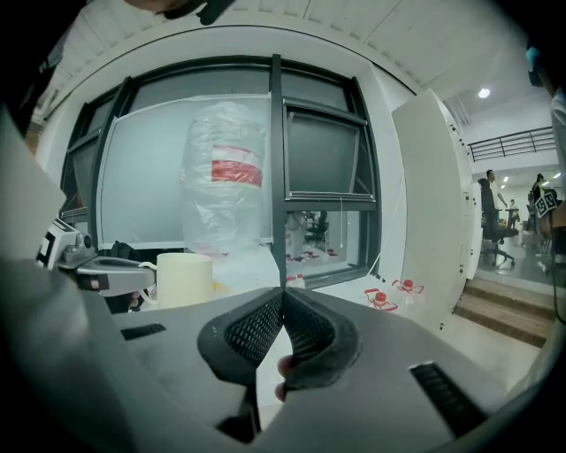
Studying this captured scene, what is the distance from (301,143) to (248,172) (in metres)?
0.93

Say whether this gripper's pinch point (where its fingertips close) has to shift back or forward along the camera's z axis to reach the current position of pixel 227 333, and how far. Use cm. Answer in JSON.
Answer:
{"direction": "back", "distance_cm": 6.1}

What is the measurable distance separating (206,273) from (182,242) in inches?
37.72

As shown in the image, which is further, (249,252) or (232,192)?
(249,252)

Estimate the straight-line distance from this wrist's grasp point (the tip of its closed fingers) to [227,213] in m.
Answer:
0.26

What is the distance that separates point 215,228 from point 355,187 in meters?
1.40

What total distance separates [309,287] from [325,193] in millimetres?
757

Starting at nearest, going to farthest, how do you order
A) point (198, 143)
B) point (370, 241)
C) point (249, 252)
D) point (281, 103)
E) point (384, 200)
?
point (198, 143) → point (249, 252) → point (281, 103) → point (384, 200) → point (370, 241)

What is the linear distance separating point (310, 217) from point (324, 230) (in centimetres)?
19.3

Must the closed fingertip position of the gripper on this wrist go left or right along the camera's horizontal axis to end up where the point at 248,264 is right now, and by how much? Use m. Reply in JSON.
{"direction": "left", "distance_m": 0.090}

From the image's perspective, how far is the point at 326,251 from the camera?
1.26 meters

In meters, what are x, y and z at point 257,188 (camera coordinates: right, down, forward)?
(-0.079, -0.102, 0.391)

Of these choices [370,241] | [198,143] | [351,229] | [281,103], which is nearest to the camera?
[198,143]

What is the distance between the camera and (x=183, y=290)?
0.489ft

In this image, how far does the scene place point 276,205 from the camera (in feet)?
2.94

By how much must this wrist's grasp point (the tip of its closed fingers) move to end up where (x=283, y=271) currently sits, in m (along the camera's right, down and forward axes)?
(0.003, 0.303, 0.825)

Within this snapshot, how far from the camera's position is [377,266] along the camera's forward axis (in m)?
1.10

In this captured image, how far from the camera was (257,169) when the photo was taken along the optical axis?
38.5 centimetres

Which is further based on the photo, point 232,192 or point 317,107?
point 317,107

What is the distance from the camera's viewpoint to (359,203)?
3.494ft

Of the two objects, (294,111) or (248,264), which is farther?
(294,111)

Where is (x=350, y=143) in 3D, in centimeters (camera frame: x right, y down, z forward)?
(68.3, -80.3, 117.5)

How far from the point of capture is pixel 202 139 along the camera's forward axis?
0.952 feet

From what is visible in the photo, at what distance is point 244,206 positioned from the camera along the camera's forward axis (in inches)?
13.53

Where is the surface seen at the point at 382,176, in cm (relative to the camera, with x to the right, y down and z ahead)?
(88.8, -41.0, 101.3)

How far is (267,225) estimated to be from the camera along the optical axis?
0.96 meters

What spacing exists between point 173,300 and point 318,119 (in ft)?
4.83
